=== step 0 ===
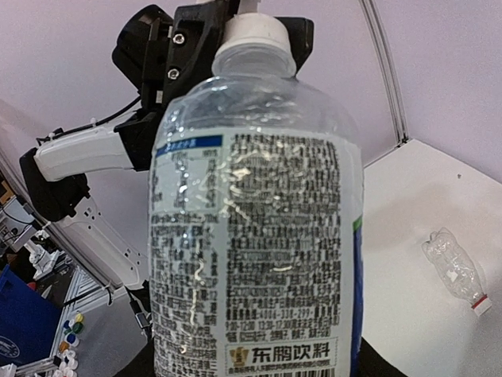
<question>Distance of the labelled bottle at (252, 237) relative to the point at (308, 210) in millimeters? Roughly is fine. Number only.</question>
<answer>13</answer>
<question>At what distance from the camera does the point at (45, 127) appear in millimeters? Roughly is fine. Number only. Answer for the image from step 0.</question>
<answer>511</answer>
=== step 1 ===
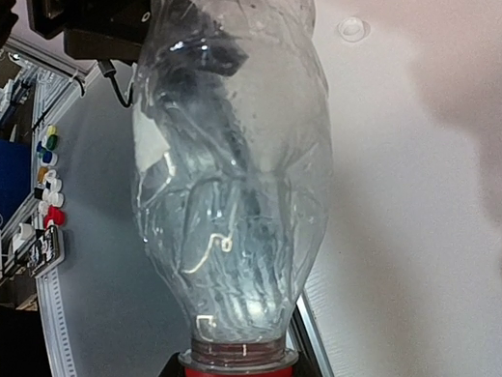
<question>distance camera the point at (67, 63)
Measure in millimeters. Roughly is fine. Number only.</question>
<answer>660</answer>
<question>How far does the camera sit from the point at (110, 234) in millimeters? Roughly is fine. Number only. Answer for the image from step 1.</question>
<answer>523</answer>
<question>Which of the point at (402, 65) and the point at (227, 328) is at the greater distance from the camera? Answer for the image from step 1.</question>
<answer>point at (402, 65)</answer>
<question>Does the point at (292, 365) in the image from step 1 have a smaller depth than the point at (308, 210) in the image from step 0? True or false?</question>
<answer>False</answer>
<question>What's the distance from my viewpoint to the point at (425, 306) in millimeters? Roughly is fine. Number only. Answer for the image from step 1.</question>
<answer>272</answer>
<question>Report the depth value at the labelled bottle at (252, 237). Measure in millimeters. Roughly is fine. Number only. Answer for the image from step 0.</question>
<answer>55</answer>
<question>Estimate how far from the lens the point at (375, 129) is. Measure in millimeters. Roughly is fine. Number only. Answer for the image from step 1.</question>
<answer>337</answer>
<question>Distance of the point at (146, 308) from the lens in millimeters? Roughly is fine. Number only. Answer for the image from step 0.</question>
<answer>470</answer>
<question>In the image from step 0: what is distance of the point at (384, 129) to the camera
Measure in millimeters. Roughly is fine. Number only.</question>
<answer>736</answer>
